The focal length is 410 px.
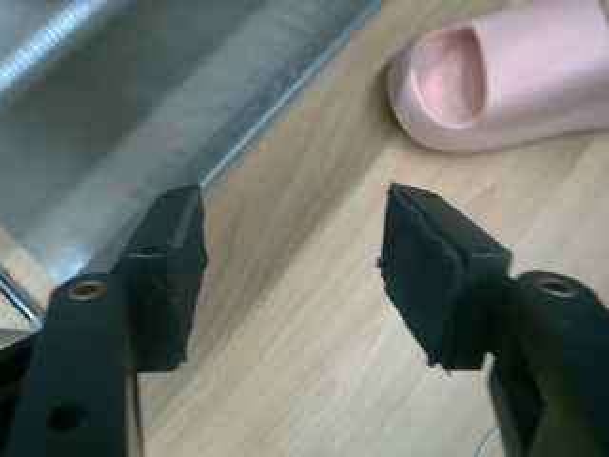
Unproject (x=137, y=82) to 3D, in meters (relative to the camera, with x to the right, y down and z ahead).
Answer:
(-0.138, -0.120, 0.329)

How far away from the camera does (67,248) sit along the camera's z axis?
0.289 m

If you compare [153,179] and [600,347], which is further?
[153,179]

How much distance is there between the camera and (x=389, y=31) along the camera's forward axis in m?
0.366

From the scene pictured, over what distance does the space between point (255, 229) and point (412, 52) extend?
0.176m

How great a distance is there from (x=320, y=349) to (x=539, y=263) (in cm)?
17.3

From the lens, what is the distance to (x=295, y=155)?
0.326m

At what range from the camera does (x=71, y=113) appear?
0.317 m

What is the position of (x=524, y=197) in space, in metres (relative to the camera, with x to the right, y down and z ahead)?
(0.167, -0.024, 0.332)

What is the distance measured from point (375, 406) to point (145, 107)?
0.283 m

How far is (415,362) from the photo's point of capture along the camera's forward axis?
11.43 inches

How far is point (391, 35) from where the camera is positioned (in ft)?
1.197

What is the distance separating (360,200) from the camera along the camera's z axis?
12.59 inches

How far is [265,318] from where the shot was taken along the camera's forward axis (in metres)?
0.289

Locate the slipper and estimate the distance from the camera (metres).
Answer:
(518, 80), 0.291 metres

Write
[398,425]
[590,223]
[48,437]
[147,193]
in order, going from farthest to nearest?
[590,223]
[147,193]
[398,425]
[48,437]

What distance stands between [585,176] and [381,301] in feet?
0.632

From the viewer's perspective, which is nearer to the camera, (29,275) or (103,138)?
(29,275)
